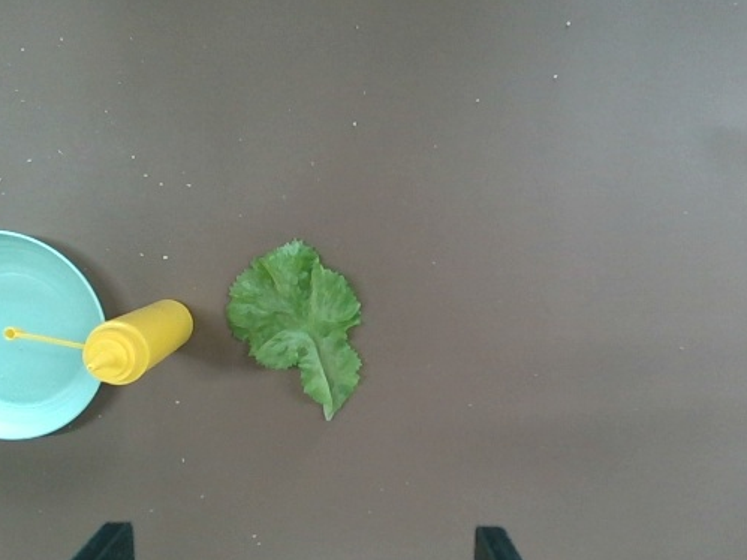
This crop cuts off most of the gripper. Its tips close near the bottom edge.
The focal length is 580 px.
the lettuce leaf located at (292, 307) left or right of hand: left
end-effector offset to the yellow squeeze bottle located at (126, 345): left: 5.7 inches, then up: 0.8 inches, then forward: 9.9 inches
measured depth of the lettuce leaf located at (292, 307): 21.5 inches
